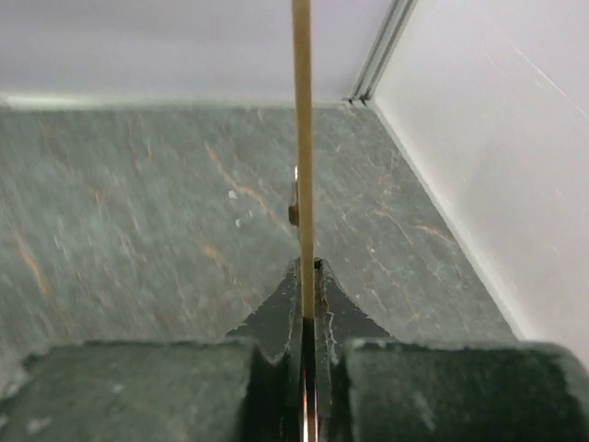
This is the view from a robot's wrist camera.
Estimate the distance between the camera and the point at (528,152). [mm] approx. 510 mm
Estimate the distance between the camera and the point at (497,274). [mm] approx. 565 mm
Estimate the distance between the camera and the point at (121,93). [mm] approx. 670 mm
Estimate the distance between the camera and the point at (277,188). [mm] approx. 570 mm
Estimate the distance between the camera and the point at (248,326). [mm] approx. 85 mm
